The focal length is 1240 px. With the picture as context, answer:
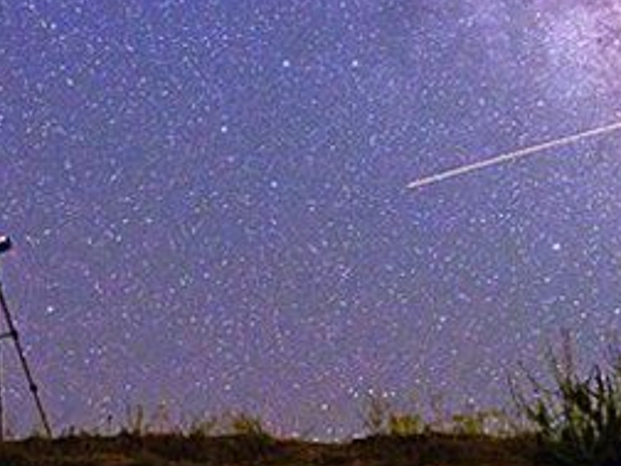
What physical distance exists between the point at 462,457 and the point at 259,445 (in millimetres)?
1950

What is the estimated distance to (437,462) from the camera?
9.11m

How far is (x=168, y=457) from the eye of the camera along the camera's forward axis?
395 inches

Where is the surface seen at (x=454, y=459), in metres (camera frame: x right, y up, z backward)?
(1.06, -1.66, -9.12)

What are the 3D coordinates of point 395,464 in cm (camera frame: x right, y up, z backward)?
(61, -166, -895)

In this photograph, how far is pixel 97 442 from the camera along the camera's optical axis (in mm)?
10718

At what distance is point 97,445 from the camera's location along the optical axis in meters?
10.6

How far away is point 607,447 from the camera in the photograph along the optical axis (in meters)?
7.81

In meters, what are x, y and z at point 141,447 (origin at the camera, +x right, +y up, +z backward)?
(-1.42, -1.80, -10.47)

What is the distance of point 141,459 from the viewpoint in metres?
9.80

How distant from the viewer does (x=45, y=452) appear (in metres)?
10.2

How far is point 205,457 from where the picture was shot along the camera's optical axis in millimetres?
9912

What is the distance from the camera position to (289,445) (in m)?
10.4
